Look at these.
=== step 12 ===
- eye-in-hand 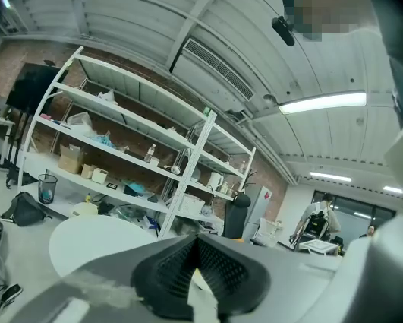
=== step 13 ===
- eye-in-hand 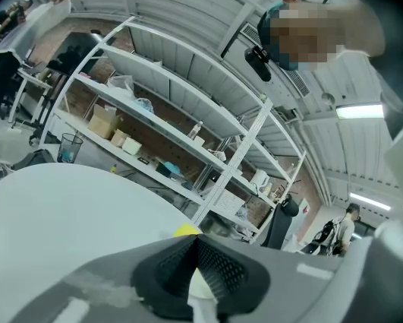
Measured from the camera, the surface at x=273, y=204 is 4.3 ft away.
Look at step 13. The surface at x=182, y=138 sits 3.2 ft from the camera.
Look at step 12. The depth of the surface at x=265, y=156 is 10.4 ft.
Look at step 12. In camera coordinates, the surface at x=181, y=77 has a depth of 5.6 ft.
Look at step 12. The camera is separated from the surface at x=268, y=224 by 9.8 ft.
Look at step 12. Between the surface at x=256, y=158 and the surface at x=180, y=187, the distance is 8.1 ft.
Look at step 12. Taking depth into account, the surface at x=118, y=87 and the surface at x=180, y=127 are 3.8 ft apart.
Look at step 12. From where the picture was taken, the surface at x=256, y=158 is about 9.8 ft away.
